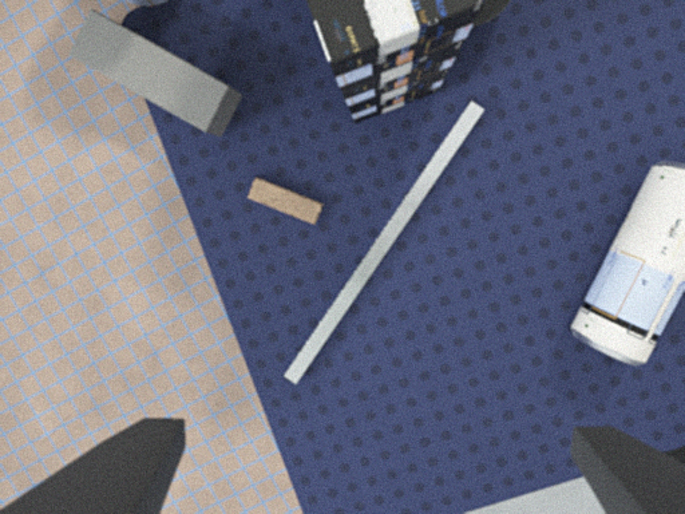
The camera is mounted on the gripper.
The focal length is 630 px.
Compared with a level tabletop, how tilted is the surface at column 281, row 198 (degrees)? 1 deg
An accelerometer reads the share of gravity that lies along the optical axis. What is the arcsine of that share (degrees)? 83 deg
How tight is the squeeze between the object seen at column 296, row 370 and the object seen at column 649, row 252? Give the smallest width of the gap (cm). 12.1 cm
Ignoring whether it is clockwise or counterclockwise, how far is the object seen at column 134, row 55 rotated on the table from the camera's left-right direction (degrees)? 29 deg
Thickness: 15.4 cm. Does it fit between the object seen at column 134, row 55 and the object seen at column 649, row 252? yes
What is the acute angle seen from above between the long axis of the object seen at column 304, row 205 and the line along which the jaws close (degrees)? 20 deg
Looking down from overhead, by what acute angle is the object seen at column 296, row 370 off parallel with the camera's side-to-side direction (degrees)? 56 deg
